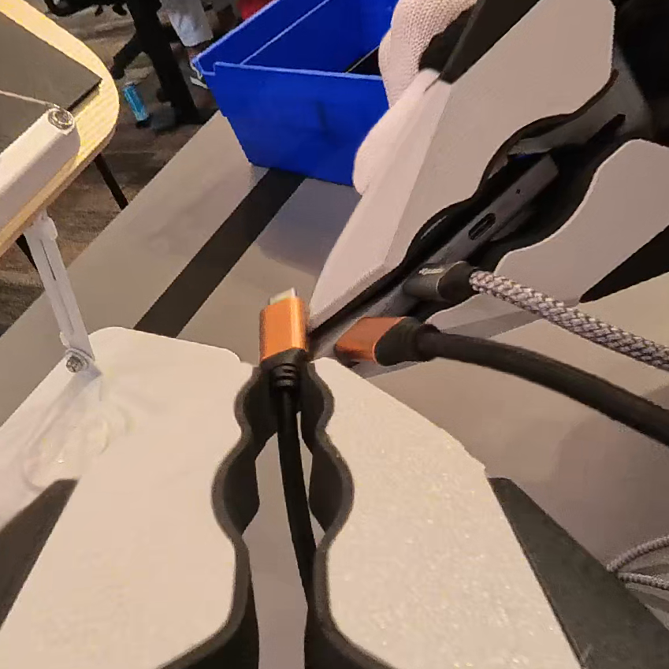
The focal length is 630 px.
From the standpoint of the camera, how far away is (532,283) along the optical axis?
16.5 centimetres

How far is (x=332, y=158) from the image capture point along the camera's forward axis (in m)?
0.54

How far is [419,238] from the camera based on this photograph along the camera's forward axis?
155mm

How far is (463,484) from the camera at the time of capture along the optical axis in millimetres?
93

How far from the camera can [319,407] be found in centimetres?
11.2

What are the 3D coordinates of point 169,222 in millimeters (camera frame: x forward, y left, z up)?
(602, 156, 101)

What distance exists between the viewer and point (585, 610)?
0.238 ft

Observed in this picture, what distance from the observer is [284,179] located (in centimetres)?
59.8

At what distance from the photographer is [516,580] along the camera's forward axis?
7.6cm

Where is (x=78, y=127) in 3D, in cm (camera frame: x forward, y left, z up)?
(35.8, 14.2, 11.2)

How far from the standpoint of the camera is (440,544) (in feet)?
0.26
